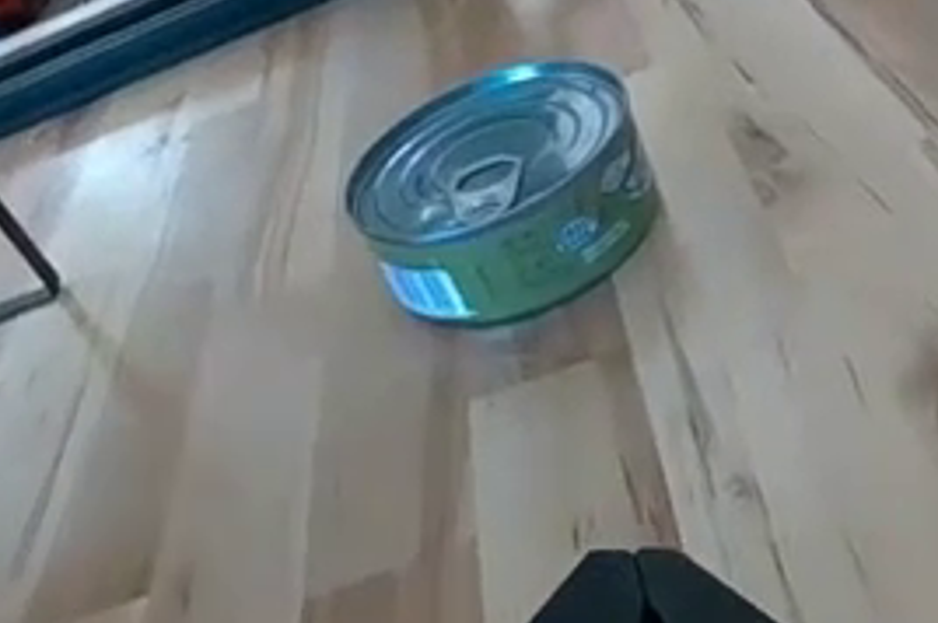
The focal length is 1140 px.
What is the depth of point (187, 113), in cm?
51.9
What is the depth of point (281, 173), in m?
0.438
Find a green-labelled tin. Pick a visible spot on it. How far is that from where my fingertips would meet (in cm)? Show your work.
Where the fingertips would meet: at (644, 608), depth ≈ 11.0 cm
Green-labelled tin: at (505, 187), depth ≈ 30.3 cm
Forward = object depth - fingertip depth = 30.3 - 11.0 = 19.3 cm
Right of the fingertips ≈ -1.9 cm
Down from the fingertips ≈ -7.8 cm
Distance = √(forward² + right² + down²) = √(19.3² + (-1.9)² + (-7.8)²) = 20.9 cm
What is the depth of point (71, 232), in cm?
47.0
